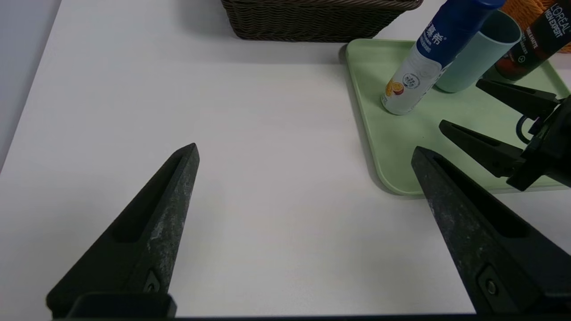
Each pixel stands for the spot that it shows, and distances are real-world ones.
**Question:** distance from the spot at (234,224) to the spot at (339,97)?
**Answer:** A straight line from the spot at (234,224) to the spot at (339,97) would be 233 millimetres long.

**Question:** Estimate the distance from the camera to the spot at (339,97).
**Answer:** Seen from the camera, the spot at (339,97) lies at a depth of 418 millimetres.

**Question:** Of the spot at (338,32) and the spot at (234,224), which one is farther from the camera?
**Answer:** Between the spot at (338,32) and the spot at (234,224), the one that lies farther from the camera is the spot at (338,32).

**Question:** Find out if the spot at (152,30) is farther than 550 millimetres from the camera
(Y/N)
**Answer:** N

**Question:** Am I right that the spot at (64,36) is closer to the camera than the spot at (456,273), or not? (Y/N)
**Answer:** N

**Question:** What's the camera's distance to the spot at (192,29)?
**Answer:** The spot at (192,29) is at a depth of 442 millimetres.

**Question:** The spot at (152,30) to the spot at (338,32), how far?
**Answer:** The actual distance between the spot at (152,30) and the spot at (338,32) is close to 284 millimetres.

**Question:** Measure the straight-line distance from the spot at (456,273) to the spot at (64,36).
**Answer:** The 3D distance between the spot at (456,273) and the spot at (64,36) comes to 596 millimetres.

